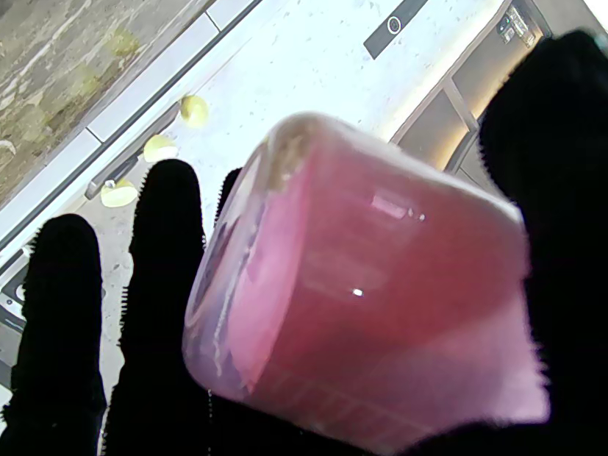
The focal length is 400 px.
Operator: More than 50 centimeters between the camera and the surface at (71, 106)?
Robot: no
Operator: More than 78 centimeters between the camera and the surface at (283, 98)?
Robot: no
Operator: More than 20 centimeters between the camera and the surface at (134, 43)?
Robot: yes
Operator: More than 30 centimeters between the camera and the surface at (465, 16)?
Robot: yes
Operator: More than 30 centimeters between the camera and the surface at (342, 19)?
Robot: yes
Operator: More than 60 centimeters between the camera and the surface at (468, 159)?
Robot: yes
